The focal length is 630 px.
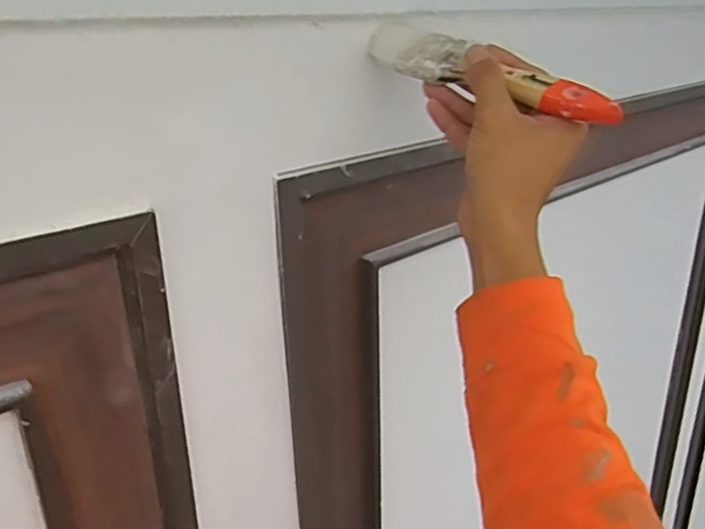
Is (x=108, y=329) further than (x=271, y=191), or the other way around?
(x=271, y=191)

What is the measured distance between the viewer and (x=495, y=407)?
362 mm

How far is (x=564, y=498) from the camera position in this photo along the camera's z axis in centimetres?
32.1

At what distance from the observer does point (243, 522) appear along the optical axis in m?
0.52

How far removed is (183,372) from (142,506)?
0.343 feet

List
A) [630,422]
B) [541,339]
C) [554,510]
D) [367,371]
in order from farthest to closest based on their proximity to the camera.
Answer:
1. [630,422]
2. [367,371]
3. [541,339]
4. [554,510]

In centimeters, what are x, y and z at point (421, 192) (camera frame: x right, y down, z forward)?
(6.3, -6.6, 57.5)

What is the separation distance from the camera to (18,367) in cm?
37.4

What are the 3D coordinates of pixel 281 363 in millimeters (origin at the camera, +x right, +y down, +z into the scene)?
(-57, 80, 505)

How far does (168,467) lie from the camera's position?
0.46 metres

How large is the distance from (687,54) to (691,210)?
28.9 centimetres

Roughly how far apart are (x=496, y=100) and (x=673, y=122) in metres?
0.67

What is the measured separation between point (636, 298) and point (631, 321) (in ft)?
0.15

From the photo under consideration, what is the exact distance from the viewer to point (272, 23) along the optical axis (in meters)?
0.43

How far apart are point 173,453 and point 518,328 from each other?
263 mm

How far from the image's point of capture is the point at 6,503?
1.269 feet

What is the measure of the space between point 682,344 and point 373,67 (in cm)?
96.6

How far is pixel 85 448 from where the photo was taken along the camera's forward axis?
41.9 cm

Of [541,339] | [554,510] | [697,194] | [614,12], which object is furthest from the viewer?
[697,194]

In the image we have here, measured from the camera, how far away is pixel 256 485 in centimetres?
52.4

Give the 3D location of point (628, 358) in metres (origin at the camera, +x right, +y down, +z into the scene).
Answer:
(0.516, 0.175, 1.170)

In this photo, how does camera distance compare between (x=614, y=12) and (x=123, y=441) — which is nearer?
(x=123, y=441)

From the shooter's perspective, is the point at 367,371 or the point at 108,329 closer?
the point at 108,329
